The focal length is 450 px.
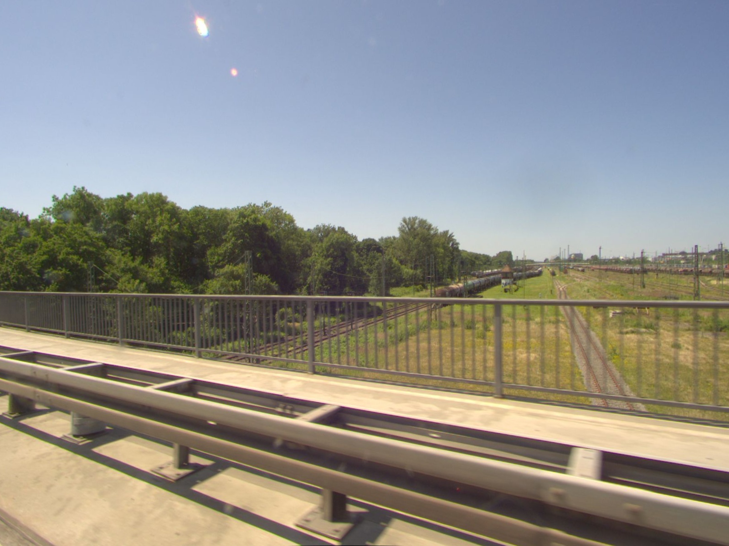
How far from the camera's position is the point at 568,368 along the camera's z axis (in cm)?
4278

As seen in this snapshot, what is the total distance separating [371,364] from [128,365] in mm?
38518

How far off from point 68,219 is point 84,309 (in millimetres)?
76498

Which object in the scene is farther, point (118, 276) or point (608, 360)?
point (118, 276)

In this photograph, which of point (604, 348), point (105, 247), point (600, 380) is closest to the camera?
point (600, 380)

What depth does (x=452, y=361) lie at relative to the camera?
46358mm

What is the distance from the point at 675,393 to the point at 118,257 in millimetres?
65521

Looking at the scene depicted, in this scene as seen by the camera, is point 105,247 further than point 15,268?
Yes

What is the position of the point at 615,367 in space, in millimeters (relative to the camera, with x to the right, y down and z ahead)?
(24206, 8790, 44129)

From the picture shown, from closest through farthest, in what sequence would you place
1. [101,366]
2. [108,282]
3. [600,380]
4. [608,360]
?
1. [101,366]
2. [600,380]
3. [608,360]
4. [108,282]

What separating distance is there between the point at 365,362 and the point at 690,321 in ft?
198

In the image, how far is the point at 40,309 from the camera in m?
10.5

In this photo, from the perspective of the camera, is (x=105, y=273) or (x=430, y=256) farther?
(x=430, y=256)

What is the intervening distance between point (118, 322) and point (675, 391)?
127 ft

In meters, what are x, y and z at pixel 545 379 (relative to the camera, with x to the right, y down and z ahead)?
(15.04, 8.60, 37.85)

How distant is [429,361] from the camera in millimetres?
46007

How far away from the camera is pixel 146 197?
77931mm

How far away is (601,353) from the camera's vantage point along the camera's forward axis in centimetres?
5160

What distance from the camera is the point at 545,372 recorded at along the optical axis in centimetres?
4045

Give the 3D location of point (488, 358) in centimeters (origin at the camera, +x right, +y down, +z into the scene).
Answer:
(1293, 862, 4722)

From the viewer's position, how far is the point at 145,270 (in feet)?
211

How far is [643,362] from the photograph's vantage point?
147ft

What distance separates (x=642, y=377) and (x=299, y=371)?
2936 centimetres
